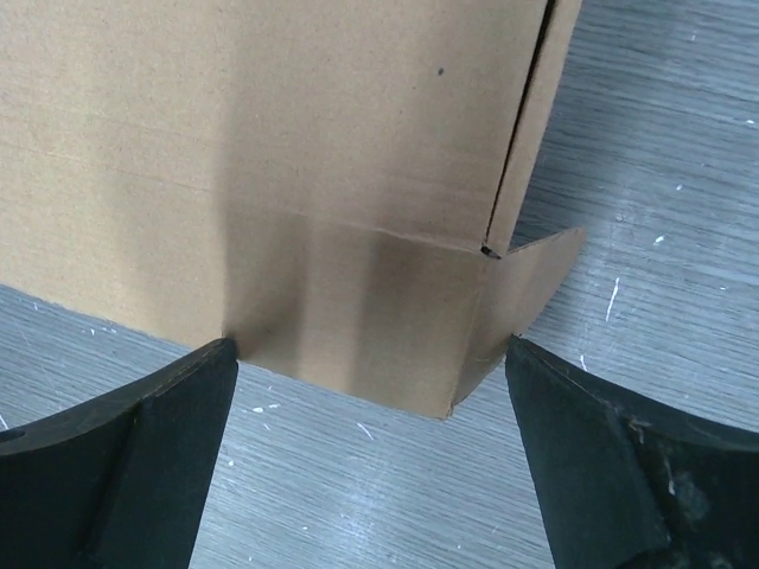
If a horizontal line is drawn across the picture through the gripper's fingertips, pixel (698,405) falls below it.
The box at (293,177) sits 0.061 m from the gripper's fingertips.
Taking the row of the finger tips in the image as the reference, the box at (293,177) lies above it.
